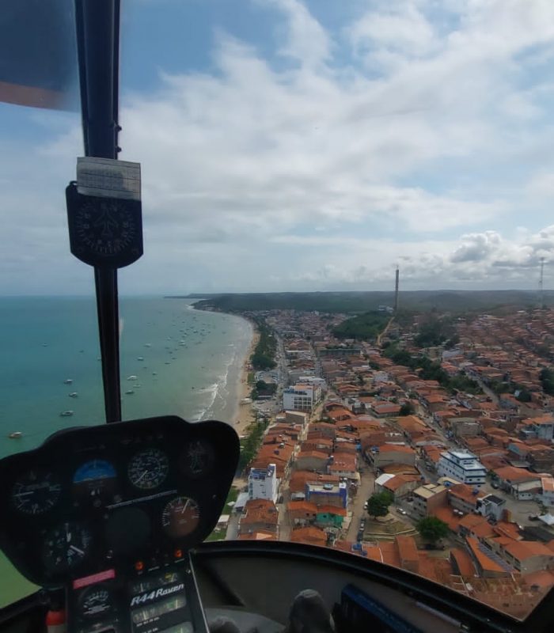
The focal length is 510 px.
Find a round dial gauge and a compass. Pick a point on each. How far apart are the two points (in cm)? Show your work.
Round dial gauge: at (105, 227), depth ≈ 52.4 cm
Compass: at (104, 229), depth ≈ 52.4 cm
Offset across the image ≈ 0.2 cm
Depth offset = 52.4 - 52.4 = 0.0 cm
Distance = √(offset across the image² + depth offset²) = √(0.2² + 0.0²) = 0.2 cm
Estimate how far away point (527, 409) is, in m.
0.775
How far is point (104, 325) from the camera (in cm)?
56.8
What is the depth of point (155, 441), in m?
0.473
